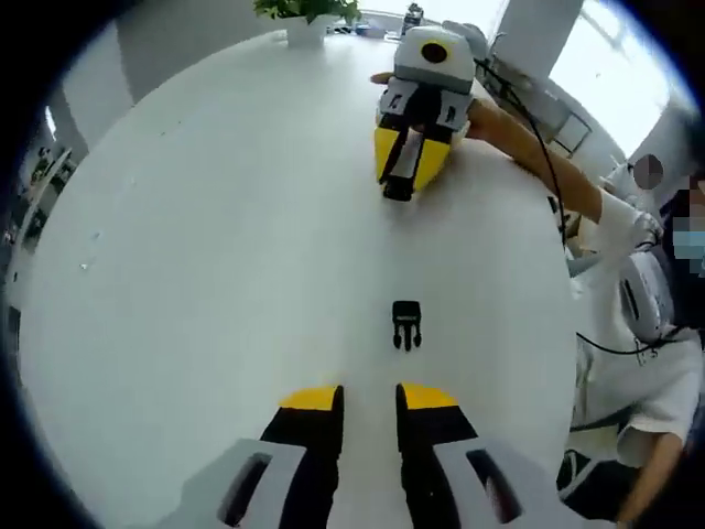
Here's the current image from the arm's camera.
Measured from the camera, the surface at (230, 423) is 11.4cm away.
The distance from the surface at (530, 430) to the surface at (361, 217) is 24.6cm.
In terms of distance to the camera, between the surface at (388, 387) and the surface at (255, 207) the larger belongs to the surface at (255, 207).
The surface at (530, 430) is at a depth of 13.4cm.
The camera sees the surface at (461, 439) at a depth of 5.9cm.
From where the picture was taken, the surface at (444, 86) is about 16.1cm away.
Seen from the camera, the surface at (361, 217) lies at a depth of 18.6cm.
